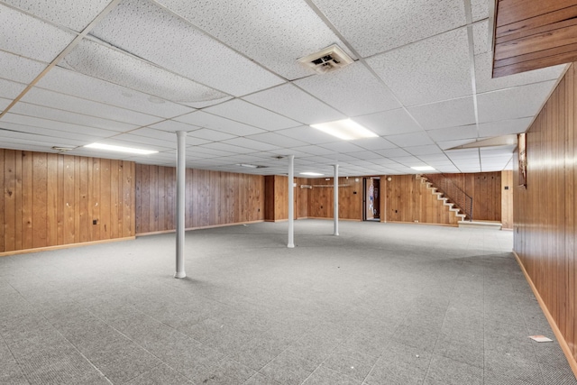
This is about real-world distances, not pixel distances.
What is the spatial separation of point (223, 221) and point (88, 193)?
4939 millimetres

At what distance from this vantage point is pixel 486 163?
28.0ft

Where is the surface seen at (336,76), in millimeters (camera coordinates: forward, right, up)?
(2307, 407, 982)

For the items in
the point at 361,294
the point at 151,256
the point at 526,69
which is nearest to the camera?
the point at 526,69

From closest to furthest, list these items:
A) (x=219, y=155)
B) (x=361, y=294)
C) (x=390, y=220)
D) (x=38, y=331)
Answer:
(x=38, y=331) < (x=361, y=294) < (x=219, y=155) < (x=390, y=220)

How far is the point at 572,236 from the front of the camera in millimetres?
2088

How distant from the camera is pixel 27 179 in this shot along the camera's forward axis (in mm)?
6168

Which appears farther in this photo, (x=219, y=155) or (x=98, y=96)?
(x=219, y=155)

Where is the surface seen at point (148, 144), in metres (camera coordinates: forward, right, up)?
(5.43, -2.79, 0.95)

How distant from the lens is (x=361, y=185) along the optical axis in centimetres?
1381

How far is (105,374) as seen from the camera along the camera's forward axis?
1.92 m

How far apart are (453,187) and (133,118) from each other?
44.4 feet

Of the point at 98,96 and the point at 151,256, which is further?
the point at 151,256

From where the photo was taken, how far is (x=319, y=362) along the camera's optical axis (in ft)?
6.78

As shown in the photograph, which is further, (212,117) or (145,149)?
(145,149)

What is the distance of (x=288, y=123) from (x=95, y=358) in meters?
3.22

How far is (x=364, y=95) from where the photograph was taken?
9.00ft

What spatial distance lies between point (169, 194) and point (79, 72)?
771 centimetres

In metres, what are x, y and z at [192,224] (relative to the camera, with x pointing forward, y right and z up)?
(10.06, -3.54, -1.16)

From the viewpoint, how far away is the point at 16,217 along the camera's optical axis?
6.04 m

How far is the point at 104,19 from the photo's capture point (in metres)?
1.56

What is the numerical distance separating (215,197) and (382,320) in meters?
9.08

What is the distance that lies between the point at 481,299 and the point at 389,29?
132 inches
